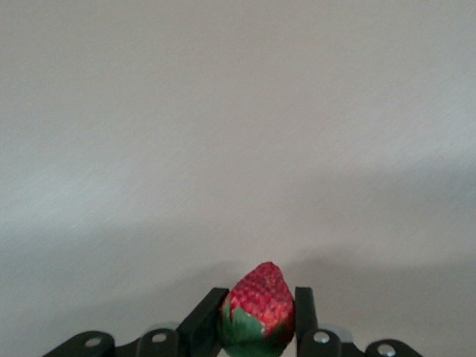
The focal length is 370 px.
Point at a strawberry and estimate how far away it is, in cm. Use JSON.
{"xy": [256, 320], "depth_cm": 13.7}
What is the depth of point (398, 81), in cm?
21.3
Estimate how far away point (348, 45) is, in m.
0.213
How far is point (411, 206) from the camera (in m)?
0.211
